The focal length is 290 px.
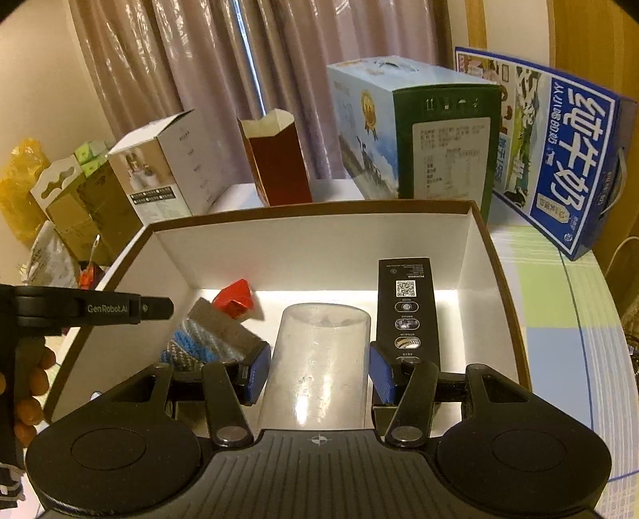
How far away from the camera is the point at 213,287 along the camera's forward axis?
0.368m

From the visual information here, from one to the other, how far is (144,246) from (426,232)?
294mm

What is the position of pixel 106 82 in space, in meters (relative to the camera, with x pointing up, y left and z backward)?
(1.111, 1.222, -1.106)

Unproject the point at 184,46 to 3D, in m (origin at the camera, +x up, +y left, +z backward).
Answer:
(1.040, 0.613, -0.946)

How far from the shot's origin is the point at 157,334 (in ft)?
1.014

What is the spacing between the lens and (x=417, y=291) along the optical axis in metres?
0.217

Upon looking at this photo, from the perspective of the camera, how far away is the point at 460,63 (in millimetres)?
334

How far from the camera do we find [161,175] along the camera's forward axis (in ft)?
1.360

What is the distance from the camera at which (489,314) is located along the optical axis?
18.8 centimetres

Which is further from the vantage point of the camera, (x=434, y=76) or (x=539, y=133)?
(x=539, y=133)

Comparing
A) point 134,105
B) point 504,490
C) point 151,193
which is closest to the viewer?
point 504,490

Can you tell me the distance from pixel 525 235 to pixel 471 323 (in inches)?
8.06

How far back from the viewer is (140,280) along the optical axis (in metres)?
0.287

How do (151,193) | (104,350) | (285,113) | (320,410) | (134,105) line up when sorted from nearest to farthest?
(320,410), (104,350), (285,113), (151,193), (134,105)

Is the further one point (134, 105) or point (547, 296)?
point (134, 105)

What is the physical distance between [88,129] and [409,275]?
6.531 feet

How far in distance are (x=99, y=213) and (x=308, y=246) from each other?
102.1cm

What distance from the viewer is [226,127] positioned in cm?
126.3

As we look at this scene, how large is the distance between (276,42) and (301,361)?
127.0 centimetres

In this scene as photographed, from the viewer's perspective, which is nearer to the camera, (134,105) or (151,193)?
(151,193)

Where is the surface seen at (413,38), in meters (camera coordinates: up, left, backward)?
(0.921, -0.365, -0.837)

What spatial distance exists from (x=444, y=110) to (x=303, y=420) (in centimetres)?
26.9

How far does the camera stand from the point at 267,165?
37.9cm
